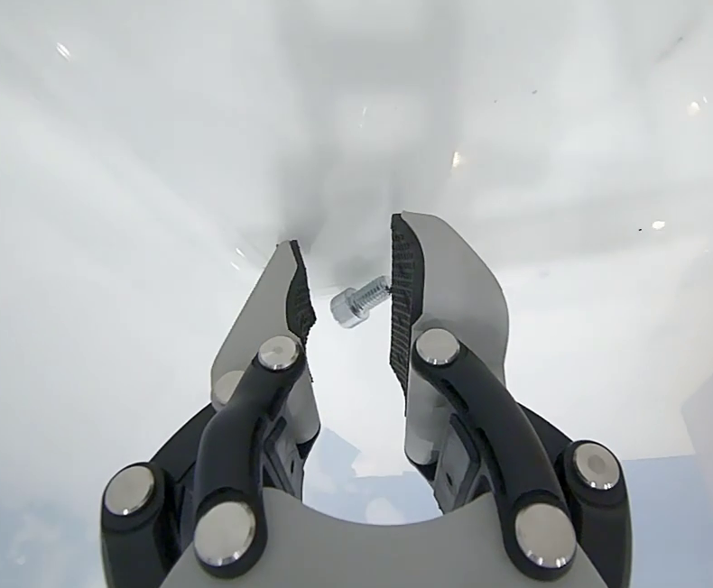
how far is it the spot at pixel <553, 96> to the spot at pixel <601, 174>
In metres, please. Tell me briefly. About 0.031 m apart.
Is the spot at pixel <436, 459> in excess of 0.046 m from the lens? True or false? true
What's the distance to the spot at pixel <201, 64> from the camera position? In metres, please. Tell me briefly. Roughly 0.085 m.
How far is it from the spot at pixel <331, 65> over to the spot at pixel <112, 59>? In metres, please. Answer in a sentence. I'd say 0.043 m.
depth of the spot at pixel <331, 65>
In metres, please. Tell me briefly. 0.083 m, roughly.
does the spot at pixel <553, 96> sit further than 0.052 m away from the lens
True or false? true
